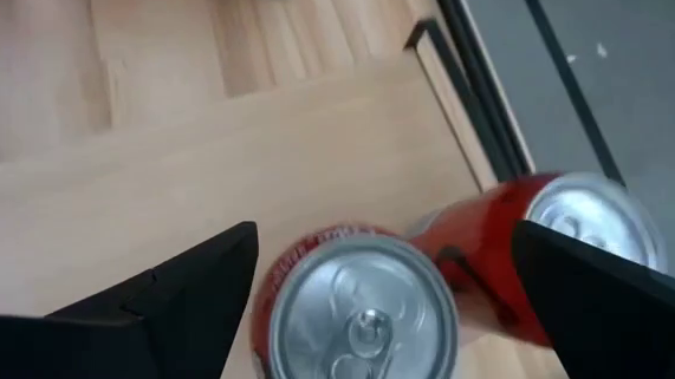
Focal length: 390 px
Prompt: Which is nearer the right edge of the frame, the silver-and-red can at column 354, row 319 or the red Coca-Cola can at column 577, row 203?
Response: The red Coca-Cola can

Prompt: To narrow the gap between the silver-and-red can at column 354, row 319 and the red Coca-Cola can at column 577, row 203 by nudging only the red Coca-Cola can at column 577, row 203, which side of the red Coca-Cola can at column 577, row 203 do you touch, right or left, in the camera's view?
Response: Right

